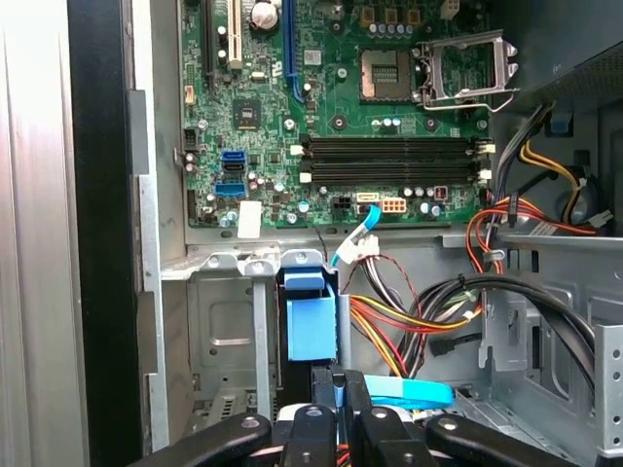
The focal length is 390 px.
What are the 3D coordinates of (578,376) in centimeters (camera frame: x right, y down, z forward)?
(16.0, 8.2, 22.8)

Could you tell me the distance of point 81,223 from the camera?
13.6 cm

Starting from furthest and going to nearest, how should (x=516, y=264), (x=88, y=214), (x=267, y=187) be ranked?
1. (x=516, y=264)
2. (x=267, y=187)
3. (x=88, y=214)

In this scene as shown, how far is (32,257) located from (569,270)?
1.257 ft

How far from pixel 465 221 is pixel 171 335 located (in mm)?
241

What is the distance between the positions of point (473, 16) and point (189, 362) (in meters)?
0.356

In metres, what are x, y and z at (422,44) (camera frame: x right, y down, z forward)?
(0.088, -0.154, 0.302)

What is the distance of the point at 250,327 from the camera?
31.4 cm

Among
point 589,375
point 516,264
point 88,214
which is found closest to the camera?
point 88,214

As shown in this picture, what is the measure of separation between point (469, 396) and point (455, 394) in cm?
1.9

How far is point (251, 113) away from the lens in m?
0.294

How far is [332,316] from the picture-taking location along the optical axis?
0.536 ft

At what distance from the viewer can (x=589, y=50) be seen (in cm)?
22.3

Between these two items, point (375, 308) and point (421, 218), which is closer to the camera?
point (375, 308)

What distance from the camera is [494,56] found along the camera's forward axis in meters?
0.289

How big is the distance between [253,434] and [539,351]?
0.312 m

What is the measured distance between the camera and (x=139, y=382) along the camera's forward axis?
14.1 centimetres

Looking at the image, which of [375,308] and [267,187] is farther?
[267,187]

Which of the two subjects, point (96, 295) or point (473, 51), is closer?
point (96, 295)

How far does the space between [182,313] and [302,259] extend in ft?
0.540

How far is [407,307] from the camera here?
1.058 ft

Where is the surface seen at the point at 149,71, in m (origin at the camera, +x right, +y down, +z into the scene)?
(-0.061, -0.063, 0.144)

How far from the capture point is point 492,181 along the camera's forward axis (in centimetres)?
31.9
